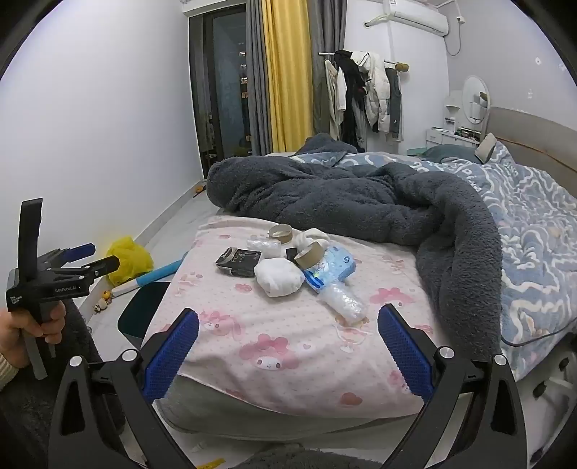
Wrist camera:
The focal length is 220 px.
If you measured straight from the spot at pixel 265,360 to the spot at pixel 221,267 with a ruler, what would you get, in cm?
Approx. 18 centimeters.

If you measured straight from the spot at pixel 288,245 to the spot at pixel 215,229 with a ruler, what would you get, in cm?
Approx. 20 centimeters.

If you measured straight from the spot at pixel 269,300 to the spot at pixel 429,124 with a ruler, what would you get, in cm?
Approx. 270 centimeters.

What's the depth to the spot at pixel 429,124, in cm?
Approx. 189 centimeters.

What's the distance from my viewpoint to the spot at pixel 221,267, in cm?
Approx. 36 centimeters.

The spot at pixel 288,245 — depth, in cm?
Approx. 46 centimeters.

